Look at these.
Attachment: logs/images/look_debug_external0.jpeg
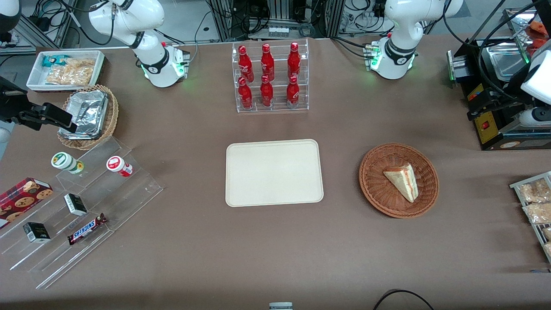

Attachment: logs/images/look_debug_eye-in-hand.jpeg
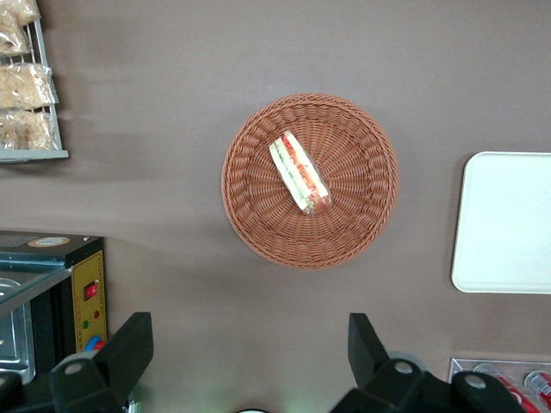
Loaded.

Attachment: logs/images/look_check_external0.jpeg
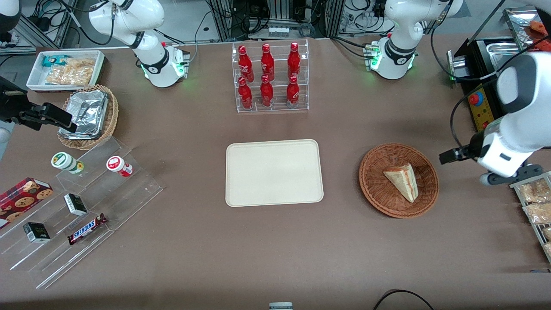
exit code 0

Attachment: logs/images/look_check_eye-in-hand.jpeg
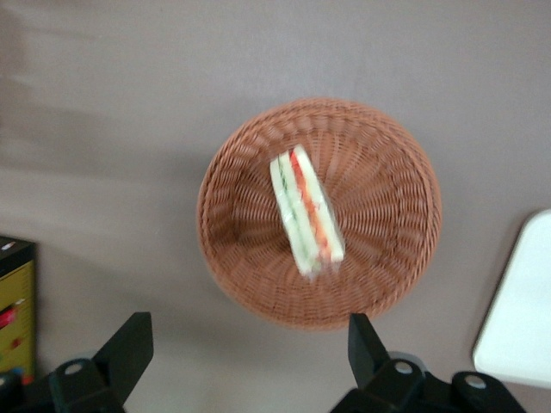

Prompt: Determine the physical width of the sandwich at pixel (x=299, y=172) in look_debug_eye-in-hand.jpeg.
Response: My estimate is 0.051 meters.

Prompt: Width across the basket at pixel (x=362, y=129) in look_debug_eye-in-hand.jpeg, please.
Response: I'd say 0.292 meters.

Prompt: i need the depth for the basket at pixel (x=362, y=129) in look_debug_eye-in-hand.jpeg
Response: The basket at pixel (x=362, y=129) in look_debug_eye-in-hand.jpeg sits about 0.549 meters away.

